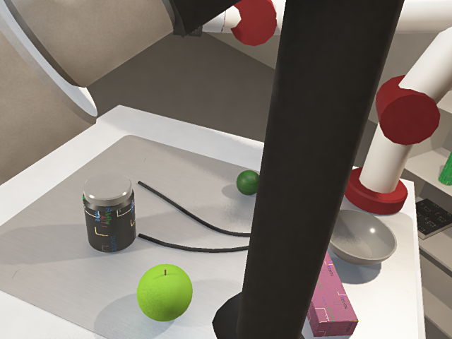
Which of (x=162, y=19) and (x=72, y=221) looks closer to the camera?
(x=162, y=19)

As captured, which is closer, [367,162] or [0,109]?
[0,109]

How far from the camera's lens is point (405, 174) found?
1624 millimetres

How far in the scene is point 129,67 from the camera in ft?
12.194

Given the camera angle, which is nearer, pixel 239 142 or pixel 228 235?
pixel 228 235

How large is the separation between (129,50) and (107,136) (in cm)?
75.3

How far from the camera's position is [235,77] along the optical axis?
3766 millimetres

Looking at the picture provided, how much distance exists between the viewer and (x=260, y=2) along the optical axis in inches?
26.94

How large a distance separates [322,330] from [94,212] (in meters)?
0.339

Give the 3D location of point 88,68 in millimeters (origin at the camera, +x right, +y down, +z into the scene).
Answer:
(-53, -39, 148)

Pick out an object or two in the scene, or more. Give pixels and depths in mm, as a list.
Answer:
- box [330,305]: 499 mm
- bowl [361,238]: 652 mm

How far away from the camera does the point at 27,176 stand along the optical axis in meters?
0.721

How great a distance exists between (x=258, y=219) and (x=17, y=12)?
184 mm

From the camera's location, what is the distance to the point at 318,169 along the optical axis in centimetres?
22.0

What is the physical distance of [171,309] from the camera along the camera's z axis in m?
0.460

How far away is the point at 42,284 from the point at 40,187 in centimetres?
23.2

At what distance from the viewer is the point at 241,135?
2.766 metres

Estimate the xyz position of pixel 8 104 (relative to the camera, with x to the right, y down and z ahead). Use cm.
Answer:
(-7.2, -2.1, 12.7)
